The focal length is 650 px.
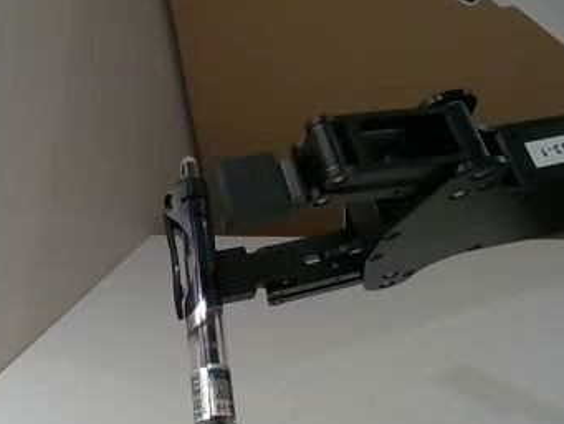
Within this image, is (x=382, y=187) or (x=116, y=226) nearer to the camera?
(x=382, y=187)

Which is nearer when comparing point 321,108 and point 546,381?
point 546,381

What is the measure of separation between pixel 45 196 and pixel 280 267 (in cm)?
51.4

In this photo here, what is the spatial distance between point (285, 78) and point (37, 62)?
1.037 feet

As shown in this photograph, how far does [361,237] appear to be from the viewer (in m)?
0.22

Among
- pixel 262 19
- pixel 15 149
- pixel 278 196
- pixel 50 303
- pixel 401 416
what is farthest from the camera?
pixel 262 19

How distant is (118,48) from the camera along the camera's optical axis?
0.79 metres

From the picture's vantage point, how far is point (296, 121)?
0.86 metres

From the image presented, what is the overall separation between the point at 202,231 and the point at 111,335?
0.48 metres

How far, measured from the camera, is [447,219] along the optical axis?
20.9 centimetres

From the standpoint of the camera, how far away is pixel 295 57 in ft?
2.70

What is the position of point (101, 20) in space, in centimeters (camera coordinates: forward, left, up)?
(75.8, 21.2, 22.4)

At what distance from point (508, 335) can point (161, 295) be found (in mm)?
351

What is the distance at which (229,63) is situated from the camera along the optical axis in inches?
33.88

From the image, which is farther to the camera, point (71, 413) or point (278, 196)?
point (71, 413)

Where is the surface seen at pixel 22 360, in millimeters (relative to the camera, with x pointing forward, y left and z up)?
(605, 254, -145)

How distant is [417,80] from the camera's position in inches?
30.79

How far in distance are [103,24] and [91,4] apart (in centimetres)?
2.8

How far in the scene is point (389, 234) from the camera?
208 millimetres

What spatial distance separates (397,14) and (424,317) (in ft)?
1.13

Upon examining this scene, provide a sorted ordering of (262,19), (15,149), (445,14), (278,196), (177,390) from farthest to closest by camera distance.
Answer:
(262,19) > (445,14) > (15,149) > (177,390) > (278,196)

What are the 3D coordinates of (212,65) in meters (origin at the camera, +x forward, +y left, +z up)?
(0.871, 0.093, 0.193)

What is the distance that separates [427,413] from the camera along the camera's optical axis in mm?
501
